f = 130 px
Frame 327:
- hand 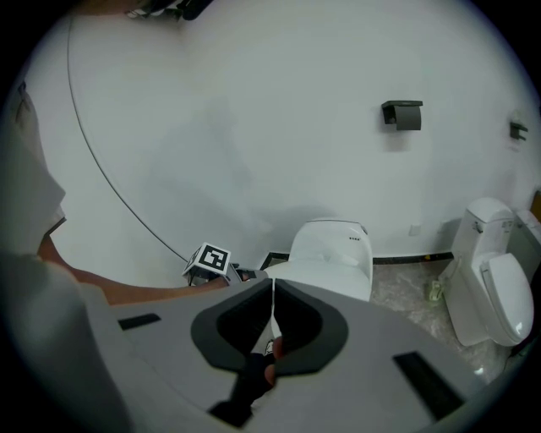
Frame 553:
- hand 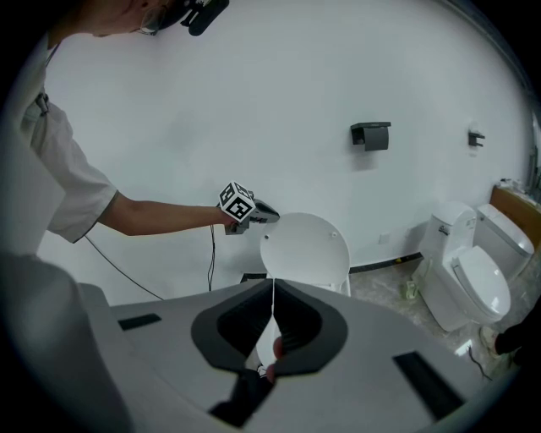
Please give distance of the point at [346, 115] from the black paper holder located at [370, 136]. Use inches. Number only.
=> 6.6
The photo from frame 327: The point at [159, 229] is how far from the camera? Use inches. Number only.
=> 19.6
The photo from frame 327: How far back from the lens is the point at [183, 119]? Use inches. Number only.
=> 22.8
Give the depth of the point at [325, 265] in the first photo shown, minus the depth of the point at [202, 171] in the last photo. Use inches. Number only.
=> -7.7
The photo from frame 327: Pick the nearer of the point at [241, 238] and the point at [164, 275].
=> point at [164, 275]
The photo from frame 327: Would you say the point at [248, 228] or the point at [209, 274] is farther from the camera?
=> point at [248, 228]
